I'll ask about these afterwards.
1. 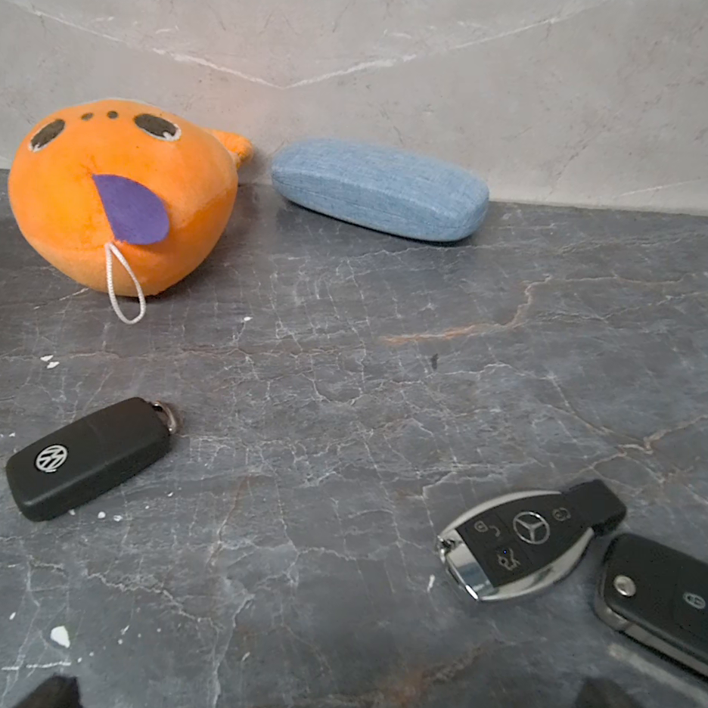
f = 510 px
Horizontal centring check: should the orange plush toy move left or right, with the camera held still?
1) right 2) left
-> 1) right
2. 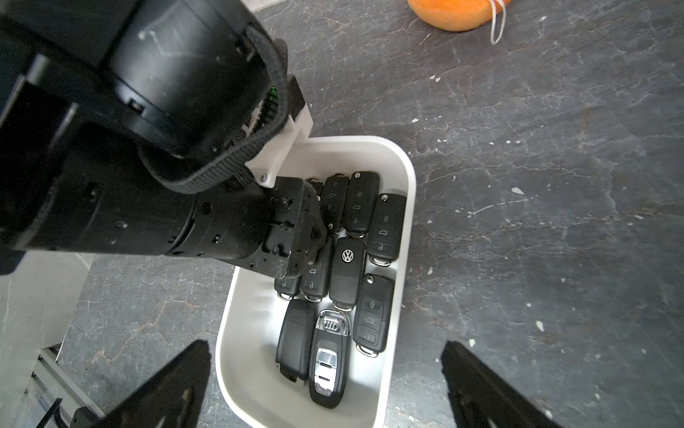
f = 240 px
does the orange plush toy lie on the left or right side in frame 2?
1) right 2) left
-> 1) right
